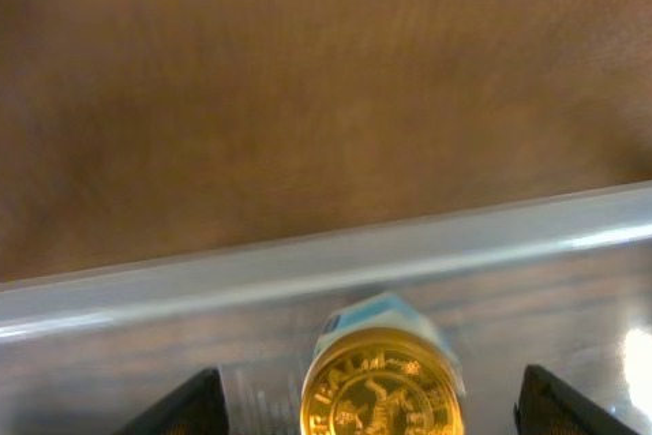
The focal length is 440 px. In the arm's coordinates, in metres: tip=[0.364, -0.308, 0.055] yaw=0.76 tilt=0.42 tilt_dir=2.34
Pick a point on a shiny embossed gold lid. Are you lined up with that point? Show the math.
Shiny embossed gold lid: pixel (379, 415)
Spot straight below the gripper: (372, 375)
Offset right in the image ≈ 0.002 m
Offset up in the image ≈ -0.009 m
Image right, in the arm's axes = (cos(yaw), sin(yaw)) = (cos(0.76), sin(0.76)) = (0.725, 0.689)
Image up, in the arm's axes = (-sin(yaw), cos(yaw)) = (-0.689, 0.725)
Move = offset right × image right + offset up × image up = 0.002 × (0.725, 0.689) + (-0.009) × (-0.689, 0.725) = (0.008, -0.005) m
Target = tip + move = (0.364, -0.308) + (0.008, -0.005) = (0.372, -0.313) m
Distance to move = √(0.008² + (-0.005)²) = 0.009 m
Lined up (within 0.02 m)? 0.009 < 0.02, so yes
